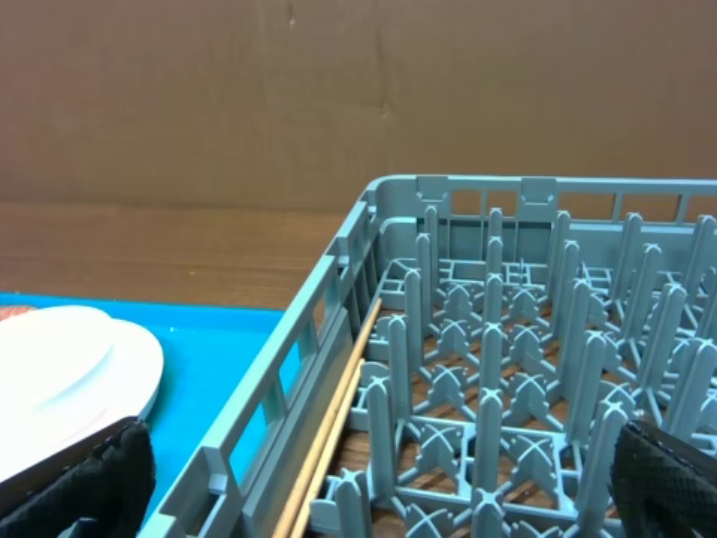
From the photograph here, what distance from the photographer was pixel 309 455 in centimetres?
27.4

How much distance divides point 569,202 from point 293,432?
0.35 meters

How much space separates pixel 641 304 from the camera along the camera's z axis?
1.114 ft

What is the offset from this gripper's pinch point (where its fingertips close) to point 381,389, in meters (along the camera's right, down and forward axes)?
(0.007, 0.021, 0.127)

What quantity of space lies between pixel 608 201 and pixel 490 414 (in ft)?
1.08

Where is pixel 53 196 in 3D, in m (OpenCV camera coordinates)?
(-0.481, -0.114, 0.781)

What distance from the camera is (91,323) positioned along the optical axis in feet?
1.20

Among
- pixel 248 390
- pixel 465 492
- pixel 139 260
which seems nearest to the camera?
pixel 248 390

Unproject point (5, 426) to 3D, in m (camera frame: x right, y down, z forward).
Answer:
(-0.208, 0.093, 0.294)

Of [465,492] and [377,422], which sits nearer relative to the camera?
[377,422]

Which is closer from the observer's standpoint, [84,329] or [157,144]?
[84,329]

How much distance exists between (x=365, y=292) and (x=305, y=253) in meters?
0.17

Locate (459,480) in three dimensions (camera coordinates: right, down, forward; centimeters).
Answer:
(5.7, 11.9, 26.9)

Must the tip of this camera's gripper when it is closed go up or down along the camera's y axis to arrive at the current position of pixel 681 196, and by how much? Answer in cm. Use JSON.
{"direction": "up", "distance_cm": 9.5}

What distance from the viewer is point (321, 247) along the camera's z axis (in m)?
0.57

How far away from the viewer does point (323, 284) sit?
30.3 centimetres

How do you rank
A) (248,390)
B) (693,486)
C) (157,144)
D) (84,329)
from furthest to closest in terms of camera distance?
(157,144)
(84,329)
(248,390)
(693,486)

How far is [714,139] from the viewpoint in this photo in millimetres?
492

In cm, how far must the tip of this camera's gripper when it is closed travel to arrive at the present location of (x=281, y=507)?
17.5

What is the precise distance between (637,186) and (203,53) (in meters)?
0.51

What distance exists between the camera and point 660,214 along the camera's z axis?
0.49m

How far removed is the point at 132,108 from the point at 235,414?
1.933 ft

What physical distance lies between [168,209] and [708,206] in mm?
656

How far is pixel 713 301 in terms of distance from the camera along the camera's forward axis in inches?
13.20

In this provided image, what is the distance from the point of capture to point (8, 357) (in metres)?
0.34

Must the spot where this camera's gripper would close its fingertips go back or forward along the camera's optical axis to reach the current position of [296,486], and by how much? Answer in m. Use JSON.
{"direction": "forward", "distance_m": 0.160}
